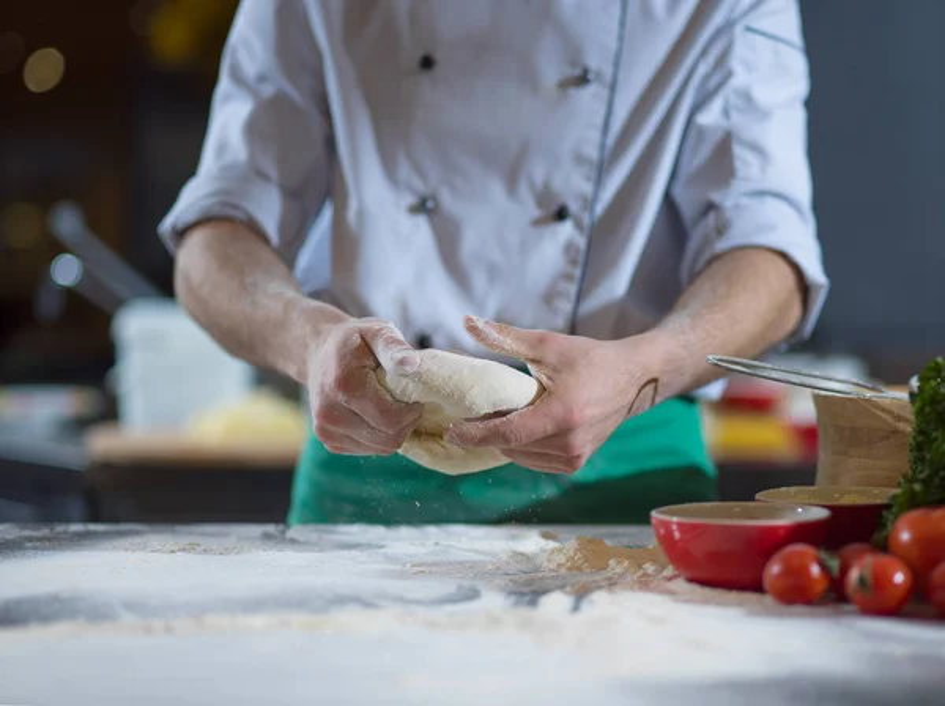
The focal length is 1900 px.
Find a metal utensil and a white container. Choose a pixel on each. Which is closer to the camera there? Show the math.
Metal utensil: pixel (807, 379), depth ≈ 156.7 cm
White container: pixel (170, 367), depth ≈ 306.1 cm
Depths: 156.7 < 306.1
Answer: metal utensil
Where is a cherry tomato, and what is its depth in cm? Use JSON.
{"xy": [879, 583], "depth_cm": 133.0}
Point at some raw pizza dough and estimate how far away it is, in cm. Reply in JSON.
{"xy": [457, 404], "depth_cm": 152.8}
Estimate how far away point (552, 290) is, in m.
1.829
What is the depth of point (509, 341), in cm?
150.0
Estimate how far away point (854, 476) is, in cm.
162.6
